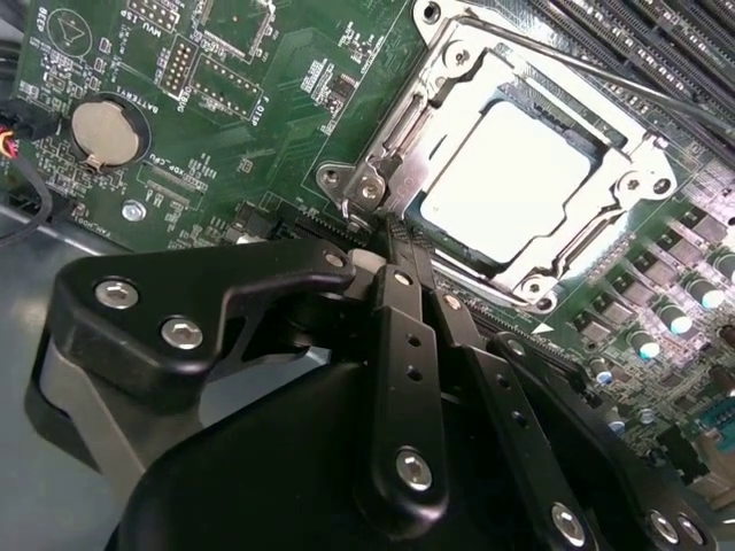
The z-distance from the camera to the thin metal locking lever at (597, 71) is 13 centimeters.
The distance from the camera to the hinge screw at (370, 187) exceeds that to point (62, 406) by 7 centimeters.
The coin battery at (101, 129) has a depth from the camera of 14 centimeters.
